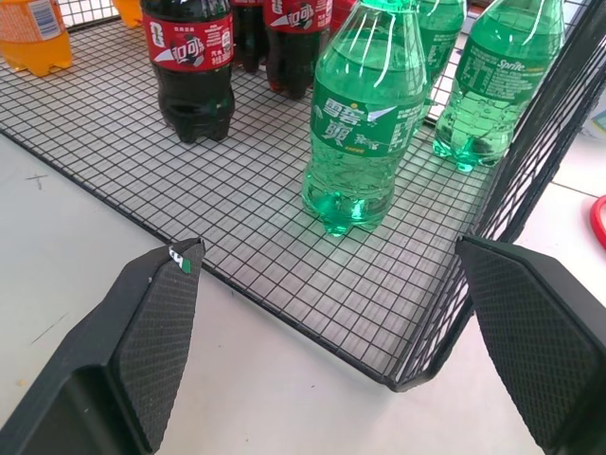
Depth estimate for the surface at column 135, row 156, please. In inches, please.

About 12.1 inches.

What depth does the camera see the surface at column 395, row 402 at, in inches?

About 7.8 inches.

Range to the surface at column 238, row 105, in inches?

About 14.8 inches.

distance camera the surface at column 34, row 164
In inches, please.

About 11.4 inches.

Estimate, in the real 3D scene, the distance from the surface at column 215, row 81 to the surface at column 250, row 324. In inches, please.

About 7.3 inches.

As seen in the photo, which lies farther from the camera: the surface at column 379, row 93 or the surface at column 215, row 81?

The surface at column 215, row 81.

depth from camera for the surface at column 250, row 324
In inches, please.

About 8.6 inches.

